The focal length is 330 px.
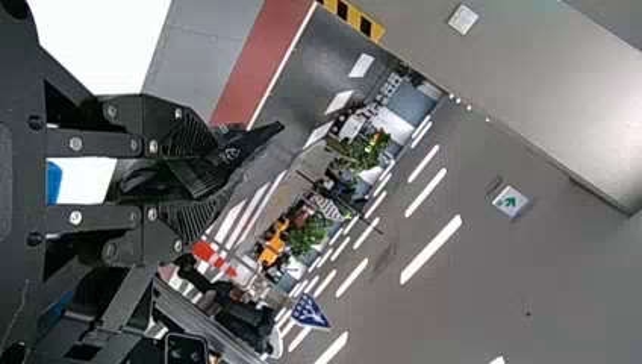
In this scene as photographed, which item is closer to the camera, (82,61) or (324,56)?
(82,61)

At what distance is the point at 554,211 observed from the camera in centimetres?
261.4

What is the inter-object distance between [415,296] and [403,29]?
3.094 m

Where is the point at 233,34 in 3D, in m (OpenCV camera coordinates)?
(-0.551, -0.918, 2.048)

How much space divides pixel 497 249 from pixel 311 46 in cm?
269.8

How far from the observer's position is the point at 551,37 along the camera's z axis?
183.0cm

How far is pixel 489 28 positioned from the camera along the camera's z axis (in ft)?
6.210

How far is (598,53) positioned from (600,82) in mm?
157

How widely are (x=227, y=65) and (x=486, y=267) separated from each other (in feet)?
9.100

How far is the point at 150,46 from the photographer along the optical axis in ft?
1.759

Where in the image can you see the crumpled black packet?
(206,169)

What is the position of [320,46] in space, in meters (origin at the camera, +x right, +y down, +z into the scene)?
(-0.016, -1.481, 3.613)

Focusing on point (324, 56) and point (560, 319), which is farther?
point (324, 56)

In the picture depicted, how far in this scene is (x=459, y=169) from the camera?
17.639 feet

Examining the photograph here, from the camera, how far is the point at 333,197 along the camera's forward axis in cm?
862.1

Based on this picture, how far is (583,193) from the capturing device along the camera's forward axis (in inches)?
96.10

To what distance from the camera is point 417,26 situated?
1.985 m

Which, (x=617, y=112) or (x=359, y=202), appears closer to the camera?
(x=617, y=112)
